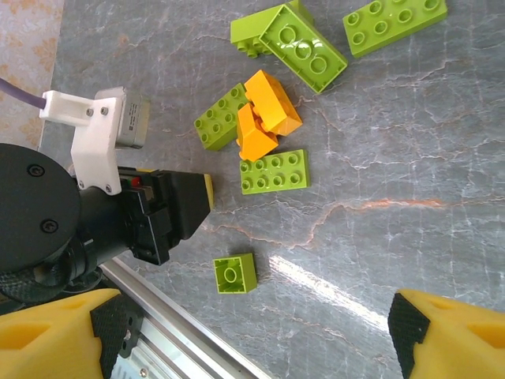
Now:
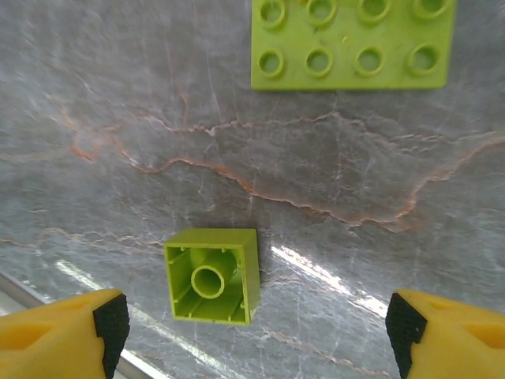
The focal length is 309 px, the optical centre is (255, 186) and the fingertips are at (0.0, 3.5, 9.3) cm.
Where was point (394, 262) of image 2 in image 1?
[310, 264]
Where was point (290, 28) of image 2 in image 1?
[252, 170]
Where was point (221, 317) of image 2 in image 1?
[236, 291]
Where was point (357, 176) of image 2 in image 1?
[289, 225]
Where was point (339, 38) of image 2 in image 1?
[267, 173]
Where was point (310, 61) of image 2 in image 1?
[257, 183]
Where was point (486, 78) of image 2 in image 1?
[327, 180]
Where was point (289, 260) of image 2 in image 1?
[268, 268]
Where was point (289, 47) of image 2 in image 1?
[252, 177]
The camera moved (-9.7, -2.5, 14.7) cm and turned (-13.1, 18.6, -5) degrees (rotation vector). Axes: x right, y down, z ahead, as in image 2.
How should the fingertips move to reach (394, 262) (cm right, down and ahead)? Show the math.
Same point in image 1: (310, 264)
Lens distortion: small
Corrected for the turn = (310, 264) rotated by (13.1, -18.6, 5) degrees = (205, 191)
Shift in x = 205 − 394 = -189 px
Pixels from centre = 205 − 255 = -50 px
Depth = (focal length × move right − pixels from centre × move ahead) ÷ shift = (309 × (-9.7) − (-50) × 14.7) ÷ (-189) = (-2997.3 − (-735)) ÷ (-189) = -2262.3 ÷ (-189) = 12.0 cm
Right of the camera = (x − centre x) × depth ÷ focal length = (394 − 255) × 12.0 ÷ 309 = 5.4 cm
Down from the camera = (y − centre y) × depth ÷ focal length = (262 − 186) × 12.0 ÷ 309 = 3.0 cm
Offset = (right, down, depth) − fingertips = (5.4, 3.0, 12.0) − (0.0, 3.5, 9.3) = (5.4, -0.5, 2.7) cm
If I closed now, would that point be between the fingertips? no
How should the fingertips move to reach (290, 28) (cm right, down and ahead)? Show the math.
Same point in image 1: (252, 170)
Lens distortion: small
Corrected for the turn = (252, 170) rotated by (13.1, -18.6, 5) degrees = (150, 88)
Shift in x = 150 − 290 = -140 px
Pixels from centre = 150 − 255 = -105 px
Depth = (focal length × move right − pixels from centre × move ahead) ÷ shift = (309 × (-9.7) − (-105) × 14.7) ÷ (-140) = (-2997.3 − (-1543.5)) ÷ (-140) = -1453.8 ÷ (-140) = 10.4 cm
Right of the camera = (x − centre x) × depth ÷ focal length = (290 − 255) × 10.4 ÷ 309 = 1.2 cm
Down from the camera = (y − centre y) × depth ÷ focal length = (28 − 186) × 10.4 ÷ 309 = -5.3 cm
Offset = (right, down, depth) − fingertips = (1.2, -5.3, 10.4) − (0.0, 3.5, 9.3) = (1.2, -8.8, 1.1) cm
If I closed now, would that point be between the fingertips? no
